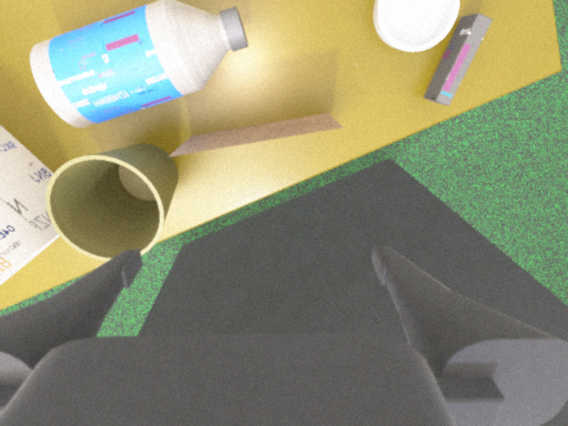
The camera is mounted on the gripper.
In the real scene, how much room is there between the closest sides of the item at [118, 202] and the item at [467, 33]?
24.1 centimetres
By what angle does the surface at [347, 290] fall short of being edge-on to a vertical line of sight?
0 degrees
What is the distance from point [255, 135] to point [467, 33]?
19.3 centimetres
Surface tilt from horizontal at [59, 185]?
82 degrees
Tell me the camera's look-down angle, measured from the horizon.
67 degrees
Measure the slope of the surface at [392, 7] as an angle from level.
0 degrees
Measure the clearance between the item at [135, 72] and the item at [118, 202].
2.4 centimetres
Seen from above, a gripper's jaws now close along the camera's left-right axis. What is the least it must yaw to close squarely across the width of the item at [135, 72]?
77 degrees
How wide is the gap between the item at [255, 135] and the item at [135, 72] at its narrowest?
3.7 centimetres
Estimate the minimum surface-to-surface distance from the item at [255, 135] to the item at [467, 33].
9.0 centimetres
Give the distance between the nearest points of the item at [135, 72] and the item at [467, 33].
16.6 centimetres
